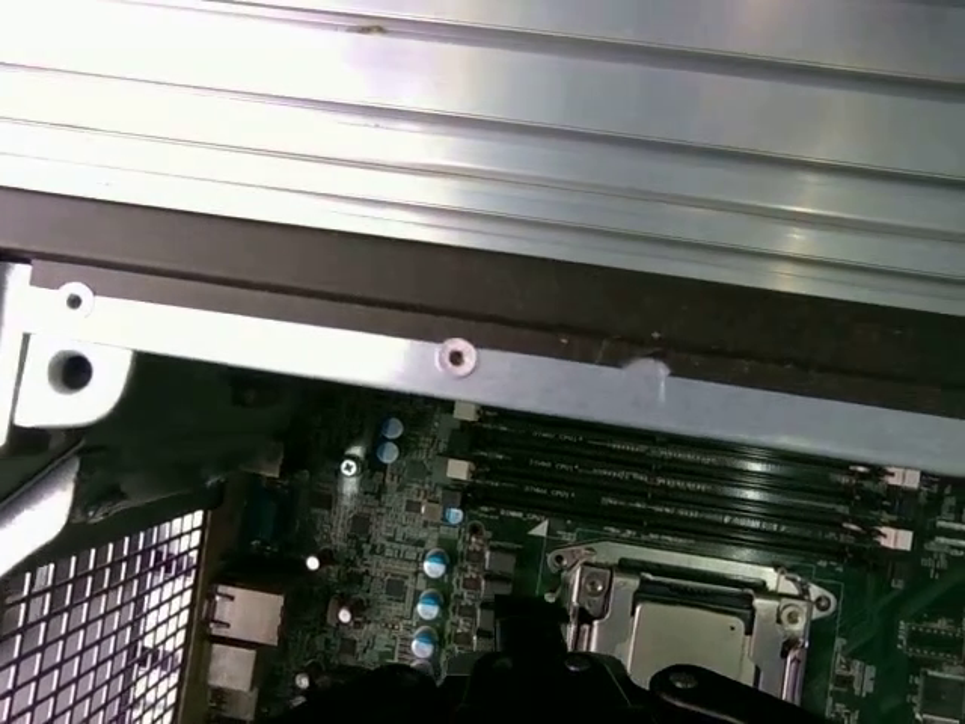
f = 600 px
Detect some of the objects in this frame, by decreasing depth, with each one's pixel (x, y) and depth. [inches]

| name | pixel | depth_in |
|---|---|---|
| ribbed aluminum panel | [814, 147] | 9.0 |
| green computer motherboard | [412, 515] | 8.7 |
| black RAM slot | [513, 500] | 8.6 |
| blue silver capacitor | [392, 427] | 8.5 |
| blue silver capacitor | [388, 453] | 8.4 |
| blue silver capacitor | [453, 516] | 8.4 |
| blue silver capacitor | [435, 564] | 8.3 |
| blue silver capacitor | [430, 602] | 8.3 |
| blue silver capacitor | [424, 641] | 8.3 |
| black metal grille | [100, 635] | 5.7 |
| silver metal frame | [644, 394] | 2.8 |

